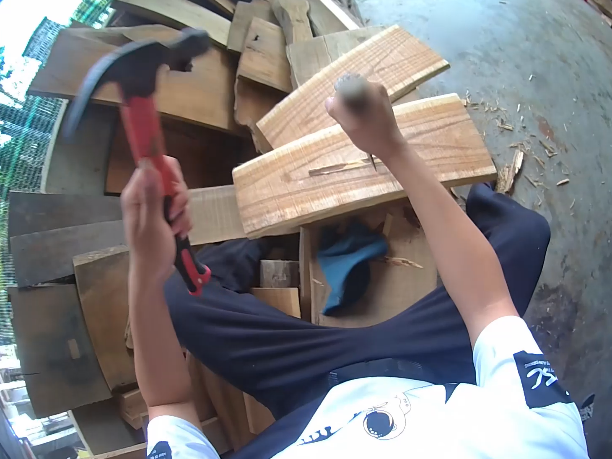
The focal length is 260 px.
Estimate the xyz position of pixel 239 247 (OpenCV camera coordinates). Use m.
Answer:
(-0.169, 0.045, 0.643)

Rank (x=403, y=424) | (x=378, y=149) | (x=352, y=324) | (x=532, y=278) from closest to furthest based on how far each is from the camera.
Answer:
(x=403, y=424) → (x=378, y=149) → (x=532, y=278) → (x=352, y=324)

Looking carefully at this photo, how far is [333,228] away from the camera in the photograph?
600mm

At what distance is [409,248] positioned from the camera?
56.0cm

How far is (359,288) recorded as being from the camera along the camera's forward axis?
58.4 cm

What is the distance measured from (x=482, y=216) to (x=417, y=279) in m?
0.24

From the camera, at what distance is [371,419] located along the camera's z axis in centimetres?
20.7

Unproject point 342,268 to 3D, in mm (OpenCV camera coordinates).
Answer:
(75, 81, 533)

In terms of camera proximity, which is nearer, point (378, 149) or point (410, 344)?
point (378, 149)

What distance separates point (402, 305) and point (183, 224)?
510mm

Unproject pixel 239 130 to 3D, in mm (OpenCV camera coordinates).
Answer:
(-232, -341, 824)

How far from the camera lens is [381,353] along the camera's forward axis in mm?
384

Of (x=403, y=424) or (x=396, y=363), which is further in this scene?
(x=396, y=363)

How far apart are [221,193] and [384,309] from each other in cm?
55.3

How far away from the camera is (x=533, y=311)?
67.8 centimetres

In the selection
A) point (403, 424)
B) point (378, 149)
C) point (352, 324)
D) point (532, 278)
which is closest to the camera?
point (403, 424)

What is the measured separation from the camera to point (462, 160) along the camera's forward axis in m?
0.42

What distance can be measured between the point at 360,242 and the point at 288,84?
2.011ft

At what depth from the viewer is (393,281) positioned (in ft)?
1.85

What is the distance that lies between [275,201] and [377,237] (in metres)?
0.24

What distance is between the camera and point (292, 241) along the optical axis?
817mm

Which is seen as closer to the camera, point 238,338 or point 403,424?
point 403,424

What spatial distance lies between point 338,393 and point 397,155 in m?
0.32
